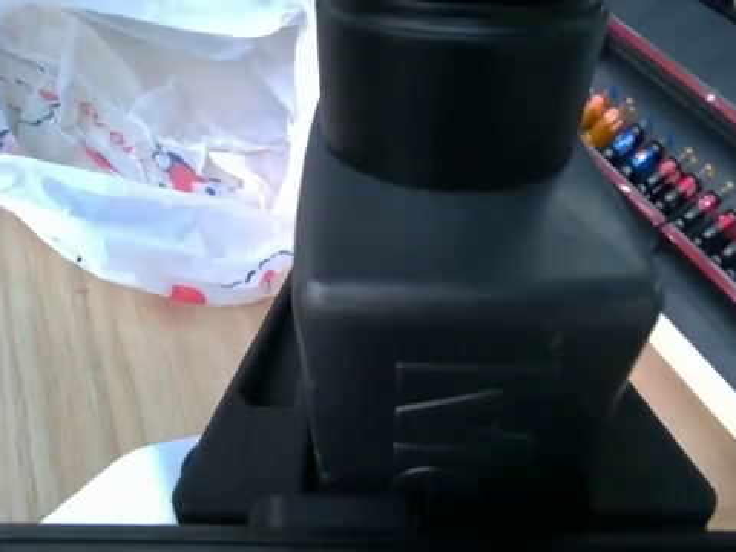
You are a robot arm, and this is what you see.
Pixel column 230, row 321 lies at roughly 28.5 centimeters from the camera.
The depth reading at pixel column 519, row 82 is 5.2 centimeters.
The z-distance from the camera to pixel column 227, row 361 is 26.3 centimeters.
